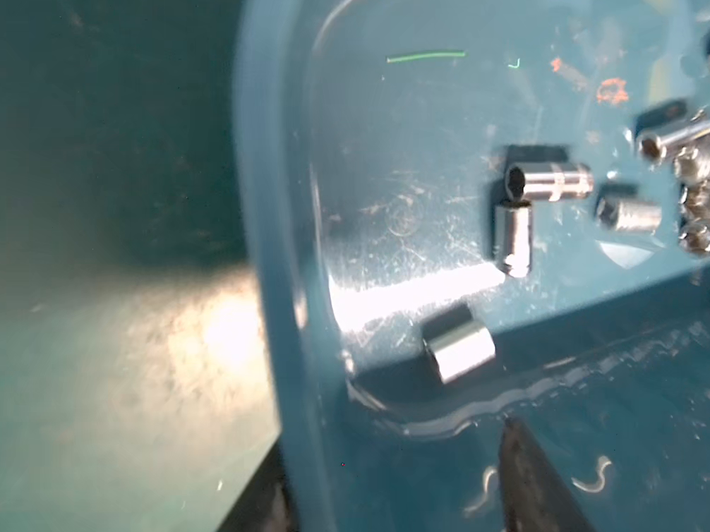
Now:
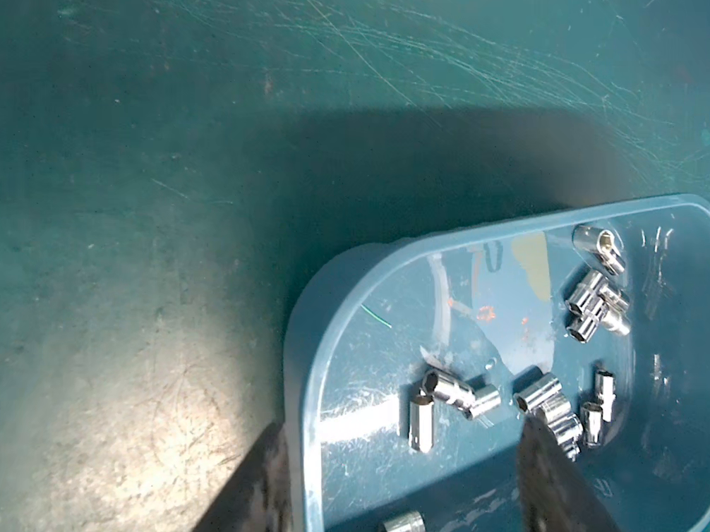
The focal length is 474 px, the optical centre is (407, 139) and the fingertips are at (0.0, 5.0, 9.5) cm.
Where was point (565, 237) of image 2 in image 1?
out of view
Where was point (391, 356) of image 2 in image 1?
[458, 139]
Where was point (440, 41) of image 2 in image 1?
out of view
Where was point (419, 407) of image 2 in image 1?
[512, 212]
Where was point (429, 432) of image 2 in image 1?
[525, 251]
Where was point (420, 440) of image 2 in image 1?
[512, 261]
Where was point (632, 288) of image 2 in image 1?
out of view
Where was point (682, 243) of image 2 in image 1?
out of view
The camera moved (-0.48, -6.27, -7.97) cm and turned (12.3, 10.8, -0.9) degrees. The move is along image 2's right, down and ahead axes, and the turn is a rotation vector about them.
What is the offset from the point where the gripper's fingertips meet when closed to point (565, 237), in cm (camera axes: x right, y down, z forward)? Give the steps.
Same point in image 1: out of view, so can't triangulate
Depth by eye ≈ 27.5 cm
Right of the camera ≈ 9.2 cm
Down from the camera ≈ 5.3 cm
From the fingertips = (right, down, depth) − fingertips = (9.2, 5.3, 27.5) − (0.0, 5.0, 9.5) = (9.2, 0.3, 18.0) cm
If I closed now, would that point be between the fingertips? no
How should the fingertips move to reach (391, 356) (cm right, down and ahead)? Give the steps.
Same point in image 1: (458, 139)
Lens distortion: small, but non-square pixels can throw off triangulation
Depth by eye ≈ 22.0 cm
Right of the camera ≈ -0.7 cm
Down from the camera ≈ 9.4 cm
From the fingertips = (right, down, depth) − fingertips = (-0.7, 9.4, 22.0) − (0.0, 5.0, 9.5) = (-0.7, 4.4, 12.5) cm
If I closed now, would that point be between the fingertips? no
